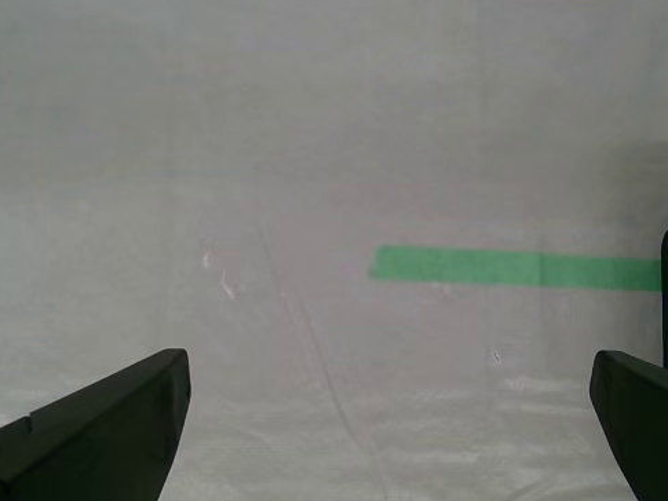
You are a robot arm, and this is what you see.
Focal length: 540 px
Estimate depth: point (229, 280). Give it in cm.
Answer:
28.4 centimetres
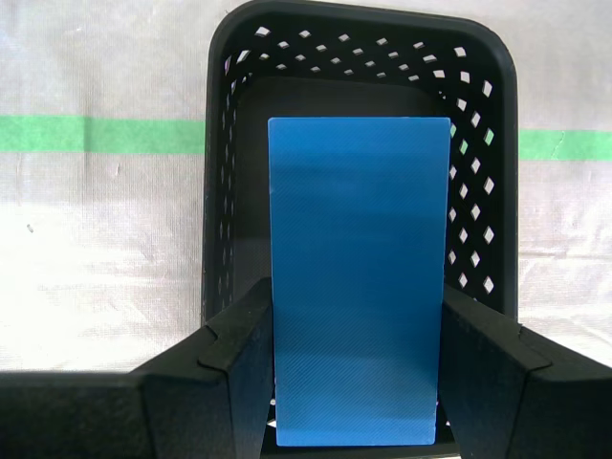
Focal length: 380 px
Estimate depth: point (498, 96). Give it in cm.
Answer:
17.6 centimetres
